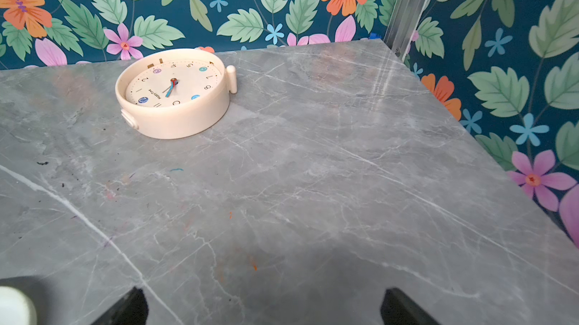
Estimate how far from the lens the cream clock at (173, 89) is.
27.6 cm.
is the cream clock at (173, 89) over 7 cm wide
yes
